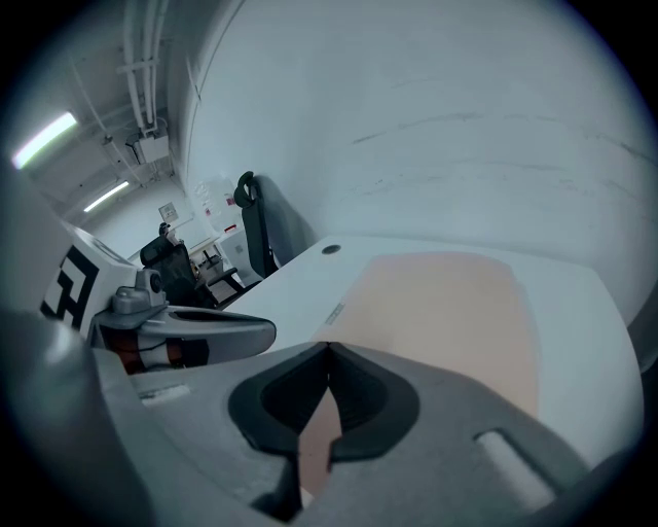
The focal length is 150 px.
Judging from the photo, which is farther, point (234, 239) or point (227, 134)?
point (234, 239)

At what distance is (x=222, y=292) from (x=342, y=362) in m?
2.746

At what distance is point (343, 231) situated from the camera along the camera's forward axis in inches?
24.37

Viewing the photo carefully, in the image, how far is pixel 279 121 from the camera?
490mm

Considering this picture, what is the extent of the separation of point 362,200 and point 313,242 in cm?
37.3

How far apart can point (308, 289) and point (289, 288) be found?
62mm

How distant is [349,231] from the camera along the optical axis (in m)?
0.602

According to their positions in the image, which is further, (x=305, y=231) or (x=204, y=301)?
(x=204, y=301)

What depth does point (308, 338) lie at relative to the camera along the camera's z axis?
0.263 meters

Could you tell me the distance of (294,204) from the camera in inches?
28.27

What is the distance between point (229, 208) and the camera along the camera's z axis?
111.1 centimetres

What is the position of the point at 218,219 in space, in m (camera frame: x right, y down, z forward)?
(-0.909, -0.350, 1.079)

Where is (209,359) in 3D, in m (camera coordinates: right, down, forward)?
(-0.086, 0.069, 0.083)

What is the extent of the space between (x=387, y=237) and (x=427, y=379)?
1.628 feet

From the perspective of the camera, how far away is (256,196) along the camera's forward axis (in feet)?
2.718

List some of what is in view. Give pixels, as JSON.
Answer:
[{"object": "folder", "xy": [443, 310]}]

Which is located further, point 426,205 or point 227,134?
point 227,134

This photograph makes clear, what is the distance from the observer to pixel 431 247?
0.378 meters
